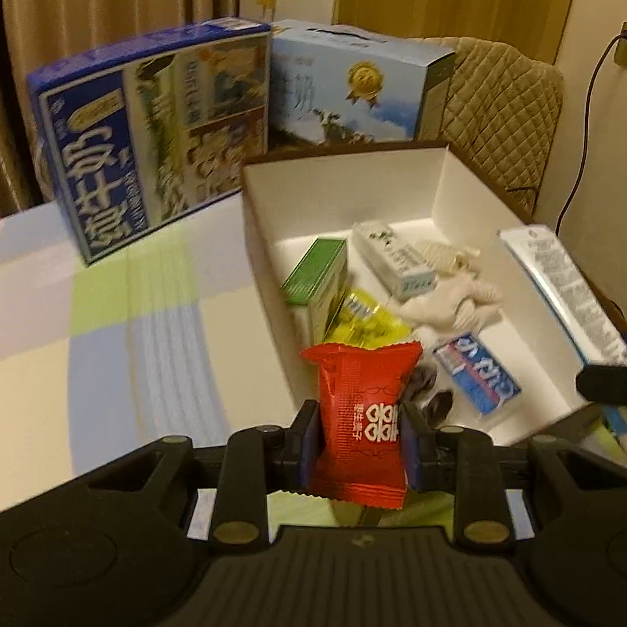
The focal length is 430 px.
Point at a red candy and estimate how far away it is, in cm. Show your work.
Location: (361, 401)
Edge pixels: (344, 501), (362, 348)
Apparent span = √((362 - 344)² + (501 - 348)²) = 154 px
Actual span ≈ 5.7 cm
Distance = focal length · actual span / apparent span = 430 · 5.7 / 154 = 15.9 cm
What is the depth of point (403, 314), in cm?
41.3
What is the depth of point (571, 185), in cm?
83.3
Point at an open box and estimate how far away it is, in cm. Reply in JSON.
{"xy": [349, 196], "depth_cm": 47.9}
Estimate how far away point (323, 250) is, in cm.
39.6
